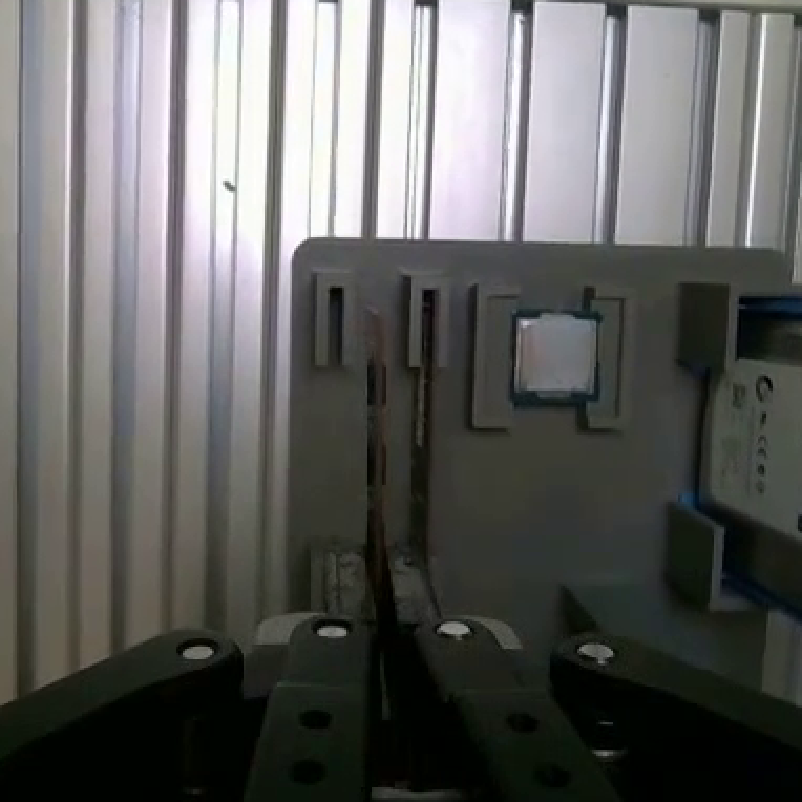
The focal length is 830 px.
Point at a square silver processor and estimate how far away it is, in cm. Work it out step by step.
Position in the image: (555, 343)
Opposite edges: (555, 313), (555, 397)
Apparent size = 397 - 313 = 84 px
Physical size ≈ 3.4 cm
Depth = focal length × physical size / apparent size = 830 × 3.4 / 84 = 33.6 cm
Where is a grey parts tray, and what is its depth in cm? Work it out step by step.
Position in the image: (551, 496)
Opposite edges: (535, 643), (543, 246)
Apparent size = √((543 - 535)² + (643 - 246)²) = 397 px
Physical size ≈ 16.6 cm
Depth = focal length × physical size / apparent size = 830 × 16.6 / 397 = 34.7 cm
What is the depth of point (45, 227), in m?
0.337
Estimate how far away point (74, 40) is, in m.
0.331
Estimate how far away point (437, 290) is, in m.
0.314
